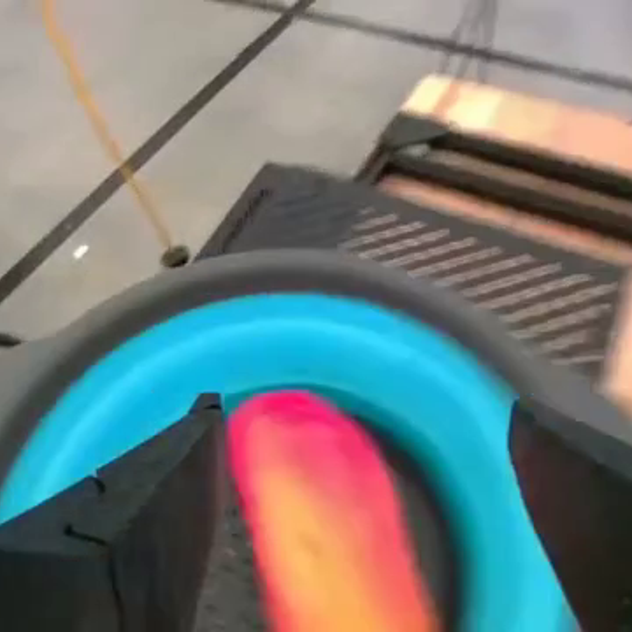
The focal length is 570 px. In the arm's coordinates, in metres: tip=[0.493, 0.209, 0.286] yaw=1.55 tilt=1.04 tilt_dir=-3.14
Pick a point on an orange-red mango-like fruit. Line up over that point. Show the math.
Orange-red mango-like fruit: pixel (308, 501)
Where the gripper would land: (359, 562)
Gap right in the picture ≈ -0.016 m
Gap up in the picture ≈ 0.020 m
Picture right, in the arm's axes = (cos(yaw), sin(yaw)) = (cos(1.55), sin(1.55)) = (0.021, 1.000)
Picture up, in the arm's axes = (-sin(yaw), cos(yaw)) = (-1.000, 0.021)
Move = gap right * picture right + gap up * picture up = -0.016 * (0.021, 1.000) + 0.020 * (-1.000, 0.021) = (-0.020, -0.016) m
Goal = tip + move = (0.493, 0.209) + (-0.020, -0.016) = (0.473, 0.193) m
Length of the move = sqrt((-0.020)^2 + (-0.016)^2) = 0.026 m
Already lined up (within 0.02 m)? 0.026 >= 0.02, so no
